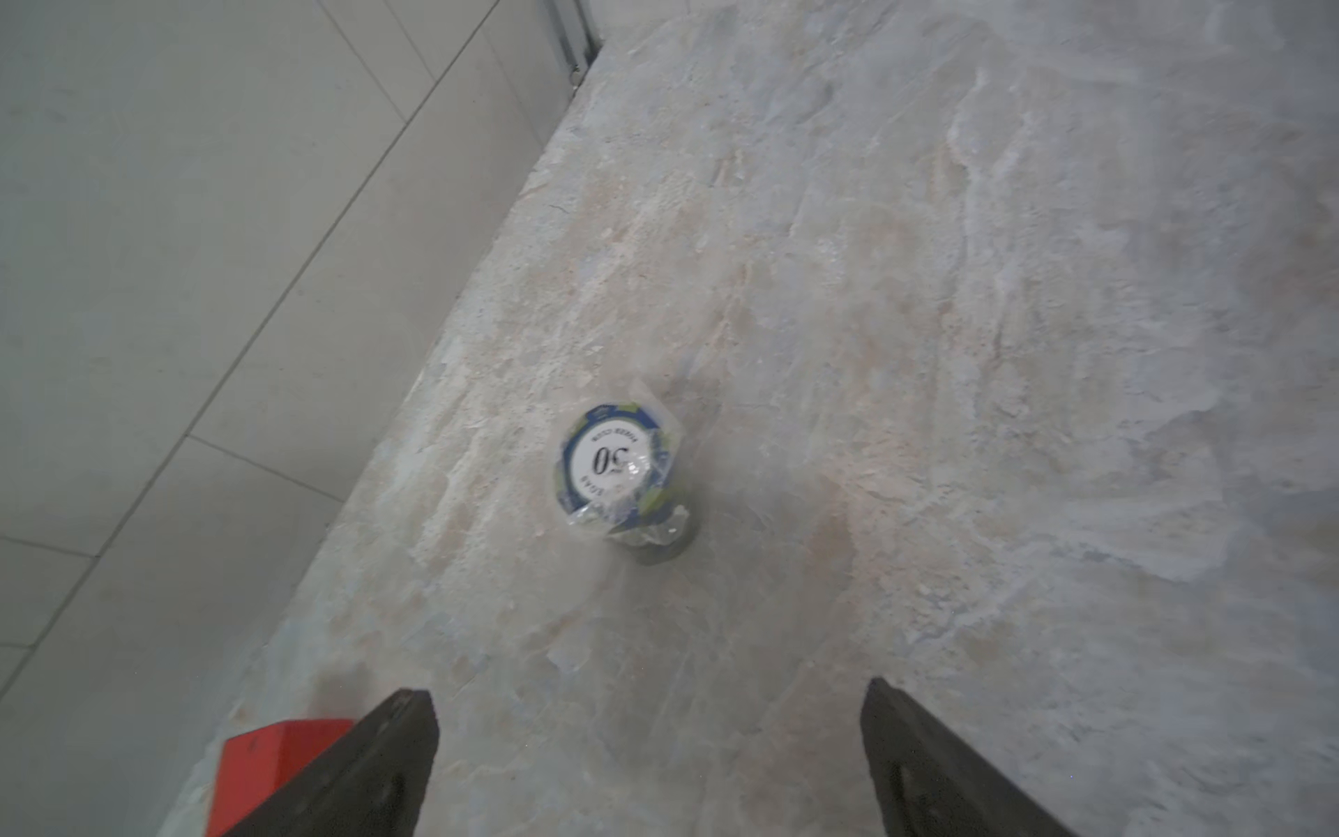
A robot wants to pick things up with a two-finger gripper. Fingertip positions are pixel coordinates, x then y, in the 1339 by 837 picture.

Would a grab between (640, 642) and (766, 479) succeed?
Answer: No

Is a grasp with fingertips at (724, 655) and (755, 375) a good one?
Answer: No

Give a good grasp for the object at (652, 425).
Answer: [[582, 566], [704, 428]]

